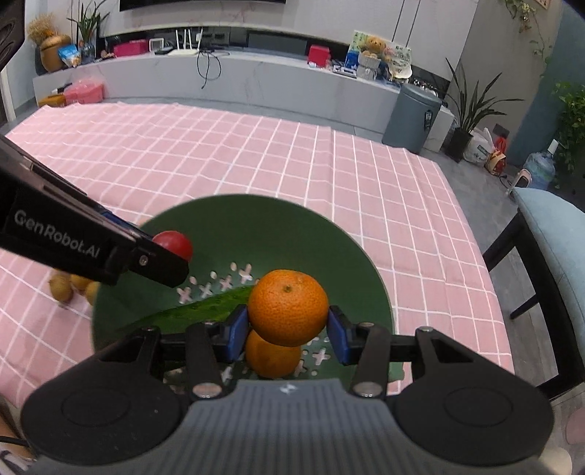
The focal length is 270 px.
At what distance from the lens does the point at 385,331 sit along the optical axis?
93 millimetres

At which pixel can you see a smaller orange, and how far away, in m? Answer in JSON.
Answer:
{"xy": [272, 359], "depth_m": 0.182}

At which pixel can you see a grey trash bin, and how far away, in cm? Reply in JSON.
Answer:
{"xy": [413, 117], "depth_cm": 123.0}

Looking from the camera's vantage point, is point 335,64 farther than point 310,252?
Yes

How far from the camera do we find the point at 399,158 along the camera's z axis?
0.493 m

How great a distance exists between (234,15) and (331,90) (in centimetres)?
86.5

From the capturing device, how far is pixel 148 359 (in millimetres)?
66

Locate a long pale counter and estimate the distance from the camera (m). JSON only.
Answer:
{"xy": [238, 76], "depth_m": 1.410}

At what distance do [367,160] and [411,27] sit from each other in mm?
1585

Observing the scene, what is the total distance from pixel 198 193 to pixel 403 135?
1.371m

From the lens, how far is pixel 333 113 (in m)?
1.525

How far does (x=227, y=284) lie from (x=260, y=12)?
1.853 metres

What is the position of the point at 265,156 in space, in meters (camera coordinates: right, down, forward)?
(-0.037, -0.142, 0.413)

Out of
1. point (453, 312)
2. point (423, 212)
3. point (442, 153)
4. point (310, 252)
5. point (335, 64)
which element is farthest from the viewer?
point (442, 153)

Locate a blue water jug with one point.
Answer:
(540, 168)

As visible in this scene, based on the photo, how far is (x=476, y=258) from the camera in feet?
1.114

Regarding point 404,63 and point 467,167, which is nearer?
point 404,63

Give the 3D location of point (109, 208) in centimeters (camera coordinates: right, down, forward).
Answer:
(-23.0, -4.9, 29.3)

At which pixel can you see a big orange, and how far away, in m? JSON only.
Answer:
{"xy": [288, 307], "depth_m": 0.129}

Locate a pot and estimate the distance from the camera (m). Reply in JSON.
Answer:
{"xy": [458, 145], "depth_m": 1.529}

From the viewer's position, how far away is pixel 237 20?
131.7 cm

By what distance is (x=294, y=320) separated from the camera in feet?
0.418

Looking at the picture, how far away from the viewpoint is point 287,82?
141.8 cm
